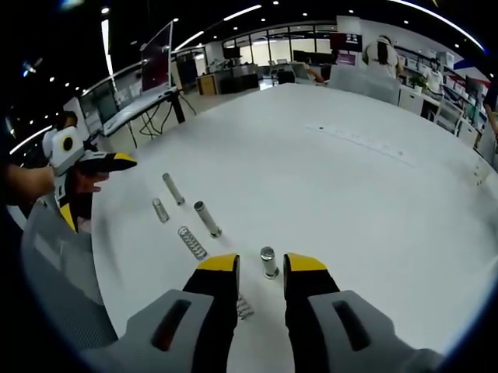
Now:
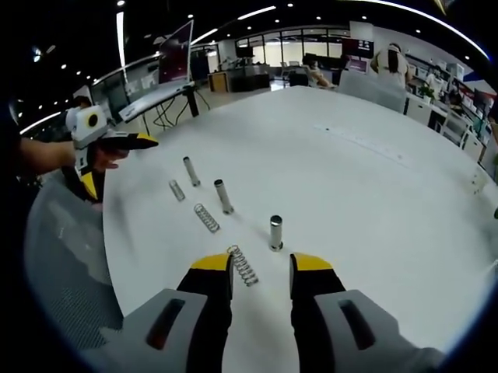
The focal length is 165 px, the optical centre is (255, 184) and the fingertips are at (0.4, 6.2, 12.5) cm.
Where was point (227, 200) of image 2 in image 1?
[212, 223]
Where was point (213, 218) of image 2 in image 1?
[199, 243]
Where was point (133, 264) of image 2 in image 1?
[121, 288]
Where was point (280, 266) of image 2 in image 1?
[278, 294]
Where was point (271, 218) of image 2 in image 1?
[263, 252]
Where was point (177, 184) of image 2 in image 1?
[160, 203]
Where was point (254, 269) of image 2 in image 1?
[249, 302]
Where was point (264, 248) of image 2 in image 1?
[258, 275]
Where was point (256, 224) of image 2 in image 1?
[247, 247]
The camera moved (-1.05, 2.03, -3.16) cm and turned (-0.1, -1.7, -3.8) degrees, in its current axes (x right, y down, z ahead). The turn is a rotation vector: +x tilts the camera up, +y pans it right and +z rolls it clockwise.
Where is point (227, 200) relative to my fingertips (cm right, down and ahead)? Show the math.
In image 1: (212, 223)
Lens distortion: small
With the camera's turn undone = (212, 223) rotated by (0.1, 1.7, 3.8) degrees = (215, 220)
Disparity in y = 220 - 200 = 20 px
Pixels from centre = 220 - 184 = 36 px
Depth = (focal length * move down - pixels from centre * move ahead) / disparity = (165 * 2.03 - 36 * (-3.16)) / 20 = (334.95 - (-113.76)) / 20 = 448.71 / 20 = 22.4 cm
Right of the camera ~ -3.9 cm
Down from the camera ~ 2.3 cm
From the fingertips = (right, down, depth) - fingertips = (-3.9, 2.3, 22.4) - (0.4, 6.2, 12.5) = (-4.3, -3.9, 9.9) cm
Between the fingers? no
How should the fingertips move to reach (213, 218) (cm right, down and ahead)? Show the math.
In image 1: (199, 243)
Lens distortion: too large to triangulate
Estimated depth ~ 22.1 cm
Right of the camera ~ -5.9 cm
Down from the camera ~ 4.8 cm
From the fingertips = (right, down, depth) - fingertips = (-5.9, 4.8, 22.1) - (0.4, 6.2, 12.5) = (-6.3, -1.4, 9.6) cm
Between the fingers? no
